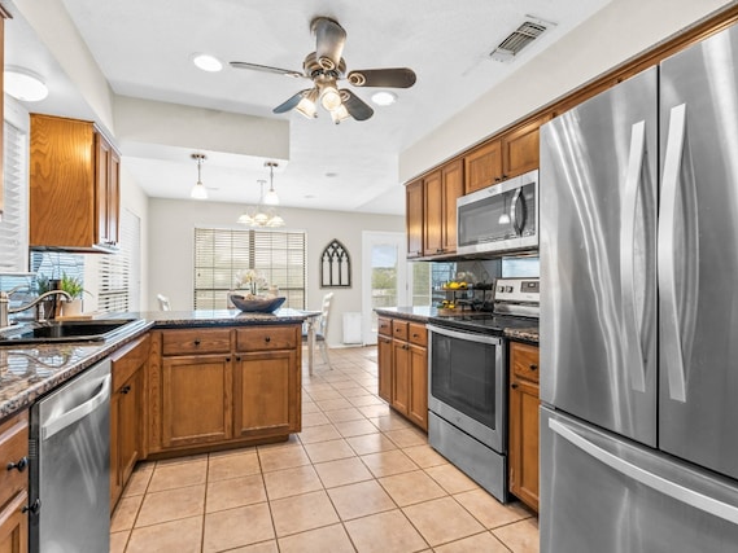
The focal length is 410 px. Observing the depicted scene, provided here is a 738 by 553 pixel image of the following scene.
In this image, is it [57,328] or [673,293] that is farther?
[57,328]

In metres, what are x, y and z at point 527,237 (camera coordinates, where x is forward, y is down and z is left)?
(2.43, -0.23, -0.95)

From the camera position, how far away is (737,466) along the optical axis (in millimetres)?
894

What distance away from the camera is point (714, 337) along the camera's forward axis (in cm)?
93

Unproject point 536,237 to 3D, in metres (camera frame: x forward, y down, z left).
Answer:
(2.37, -0.23, -0.98)

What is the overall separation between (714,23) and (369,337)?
6.39 meters

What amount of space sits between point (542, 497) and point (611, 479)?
1.18ft

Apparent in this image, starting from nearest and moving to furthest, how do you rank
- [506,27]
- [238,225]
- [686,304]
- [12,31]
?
[686,304], [12,31], [506,27], [238,225]

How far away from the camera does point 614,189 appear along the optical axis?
3.91 feet

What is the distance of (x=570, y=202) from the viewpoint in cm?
136

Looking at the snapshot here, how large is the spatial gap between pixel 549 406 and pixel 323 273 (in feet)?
19.2

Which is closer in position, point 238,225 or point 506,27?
point 506,27

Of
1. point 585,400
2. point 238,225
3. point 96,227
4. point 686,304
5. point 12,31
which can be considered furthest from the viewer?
point 238,225

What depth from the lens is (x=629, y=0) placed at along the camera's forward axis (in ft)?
5.89

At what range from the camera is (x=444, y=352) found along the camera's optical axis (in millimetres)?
2679

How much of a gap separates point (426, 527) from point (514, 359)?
916 mm

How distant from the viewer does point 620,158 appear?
3.84 ft

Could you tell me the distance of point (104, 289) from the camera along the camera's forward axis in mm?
4091

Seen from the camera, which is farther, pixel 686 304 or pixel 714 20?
pixel 714 20

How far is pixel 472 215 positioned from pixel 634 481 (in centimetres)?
210

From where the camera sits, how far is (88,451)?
1.46 metres

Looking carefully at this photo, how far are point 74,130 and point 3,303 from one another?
1.13m

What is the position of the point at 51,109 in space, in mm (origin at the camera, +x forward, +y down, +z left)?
(2384, -979, 1859)
